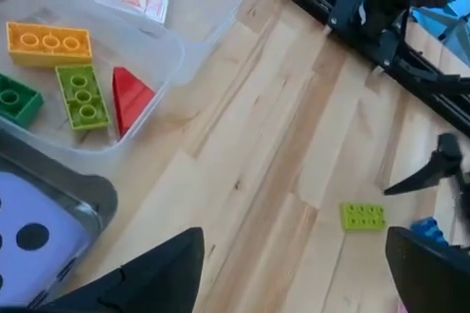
Depth-wise, along the approach, the purple soft die lies in front of the fingers by 0.071 m.
To be in line with the purple soft die, the fingertips should slide 0.163 m left.
